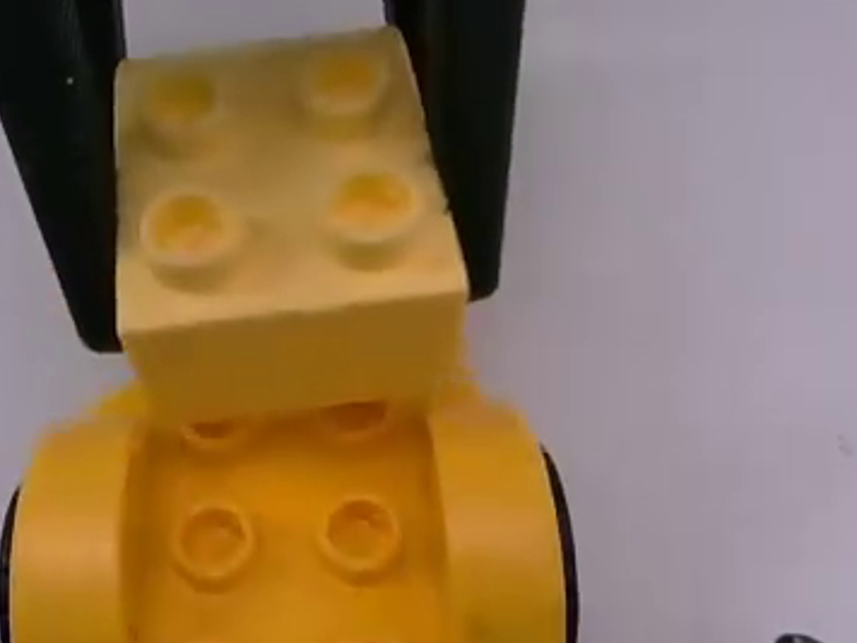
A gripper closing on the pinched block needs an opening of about thirty-one millimetres.
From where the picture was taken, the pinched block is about ninety-three millimetres away.
